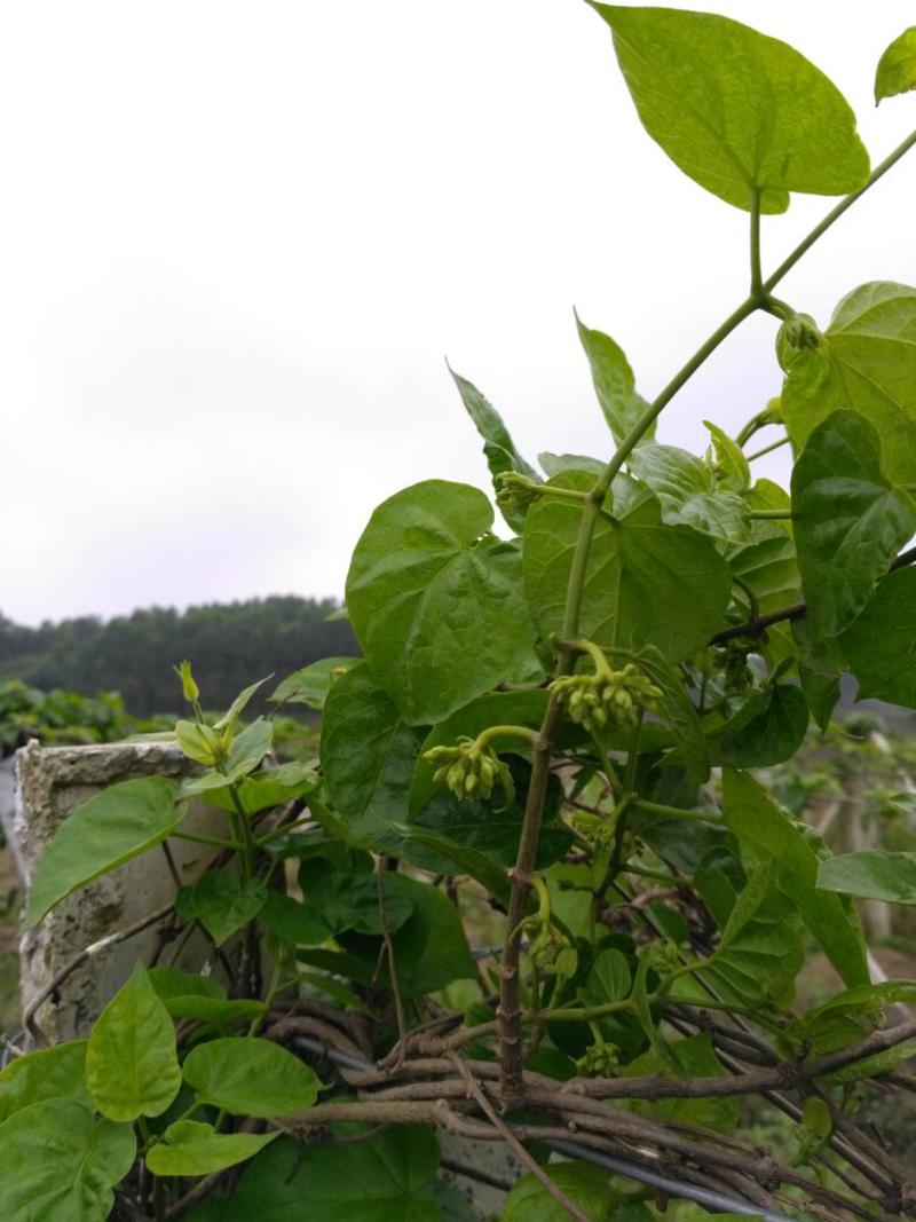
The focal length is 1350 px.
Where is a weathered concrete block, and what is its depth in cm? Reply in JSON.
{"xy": [110, 891], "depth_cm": 70.8}
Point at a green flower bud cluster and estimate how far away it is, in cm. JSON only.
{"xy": [607, 696], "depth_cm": 44.4}
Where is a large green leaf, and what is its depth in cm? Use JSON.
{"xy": [435, 591], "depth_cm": 57.2}
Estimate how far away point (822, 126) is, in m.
0.494
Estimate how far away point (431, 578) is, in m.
0.576
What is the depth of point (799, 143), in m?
0.501
